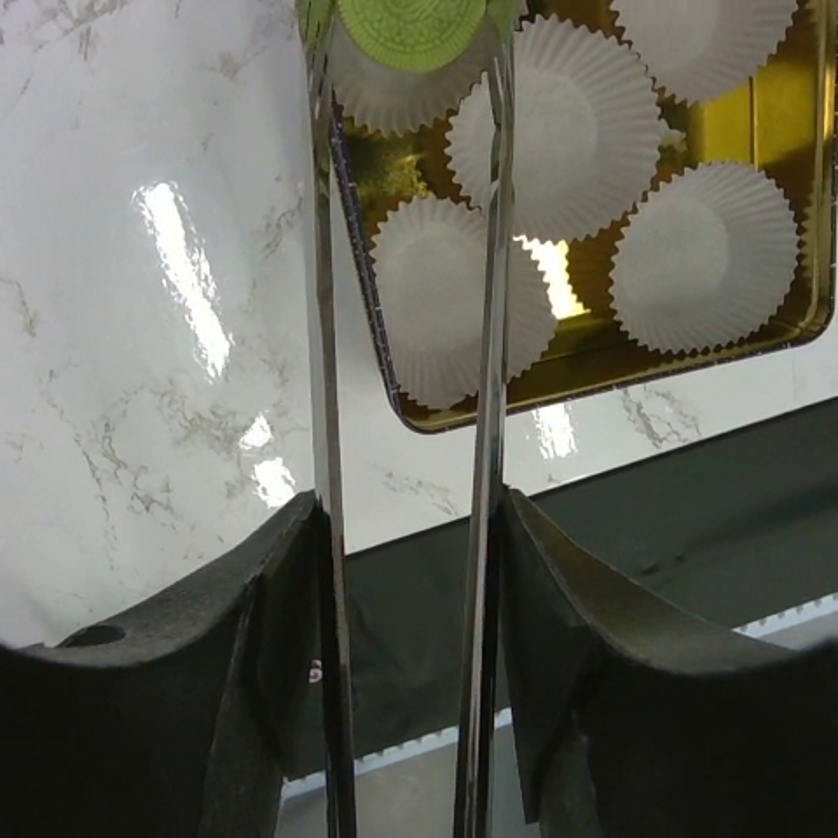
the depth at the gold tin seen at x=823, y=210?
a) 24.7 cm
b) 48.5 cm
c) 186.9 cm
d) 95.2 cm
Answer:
a)
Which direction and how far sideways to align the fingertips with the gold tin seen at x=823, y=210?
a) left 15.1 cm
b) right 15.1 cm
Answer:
b)
